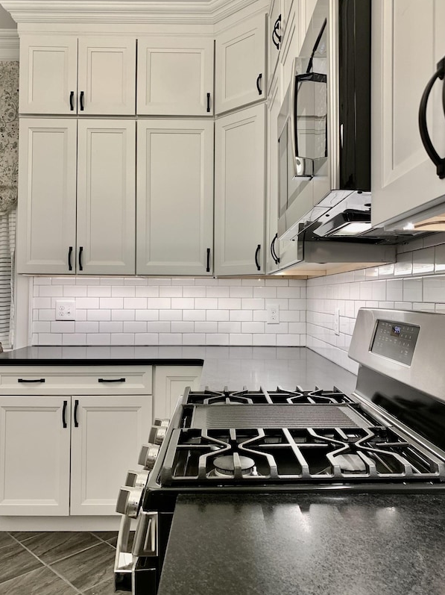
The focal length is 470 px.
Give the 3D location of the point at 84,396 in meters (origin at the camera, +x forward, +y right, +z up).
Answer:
(2.42, -0.72, -0.51)

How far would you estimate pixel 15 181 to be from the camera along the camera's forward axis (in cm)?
298

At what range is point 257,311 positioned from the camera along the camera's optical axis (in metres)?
3.02

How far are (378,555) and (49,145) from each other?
8.87 feet

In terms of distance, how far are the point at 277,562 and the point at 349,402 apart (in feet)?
2.72

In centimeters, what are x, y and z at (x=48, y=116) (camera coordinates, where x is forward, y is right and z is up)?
(268, -101, 105)

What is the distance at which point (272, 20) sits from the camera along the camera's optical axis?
2.30 m

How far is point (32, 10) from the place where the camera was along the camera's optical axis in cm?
265

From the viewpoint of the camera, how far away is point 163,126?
269 cm

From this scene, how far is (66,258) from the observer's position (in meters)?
2.69

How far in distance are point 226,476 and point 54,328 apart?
2.45 metres

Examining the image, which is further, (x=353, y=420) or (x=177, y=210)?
(x=177, y=210)

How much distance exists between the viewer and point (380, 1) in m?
0.81

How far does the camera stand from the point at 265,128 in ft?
8.25

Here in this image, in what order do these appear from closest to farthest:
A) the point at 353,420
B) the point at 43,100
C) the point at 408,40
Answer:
the point at 408,40
the point at 353,420
the point at 43,100

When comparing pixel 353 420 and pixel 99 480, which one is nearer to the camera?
pixel 353 420

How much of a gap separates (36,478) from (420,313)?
2.15 metres

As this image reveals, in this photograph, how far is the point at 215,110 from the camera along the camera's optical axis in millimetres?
2687

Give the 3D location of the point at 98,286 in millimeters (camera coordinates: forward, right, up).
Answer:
(2984, -801, 72)

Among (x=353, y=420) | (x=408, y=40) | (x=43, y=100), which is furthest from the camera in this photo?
(x=43, y=100)

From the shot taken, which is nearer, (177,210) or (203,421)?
(203,421)

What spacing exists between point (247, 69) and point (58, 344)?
2.01 meters

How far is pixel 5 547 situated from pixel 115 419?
791 mm
